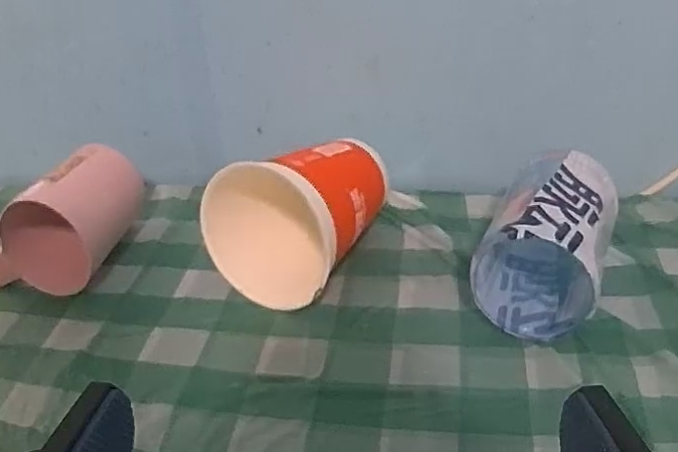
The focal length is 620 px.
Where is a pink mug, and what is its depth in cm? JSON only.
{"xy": [71, 217], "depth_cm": 34.9}
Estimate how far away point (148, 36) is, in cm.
44.1
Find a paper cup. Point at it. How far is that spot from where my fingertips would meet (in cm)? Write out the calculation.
Where the fingertips would meet: pixel (356, 403), depth ~ 12.9 cm
Paper cup: pixel (280, 221), depth ~ 34.9 cm
Ahead = object depth - fingertip depth = 34.9 - 12.9 = 22.0 cm
Right of the fingertips ~ -4.1 cm
Down from the fingertips ~ -4.3 cm
Distance = sqrt(ahead**2 + right**2 + down**2) = sqrt(22.0**2 + (-4.1)**2 + (-4.3)**2) = 22.8 cm
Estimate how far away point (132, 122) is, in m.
0.484
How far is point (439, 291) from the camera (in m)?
0.362
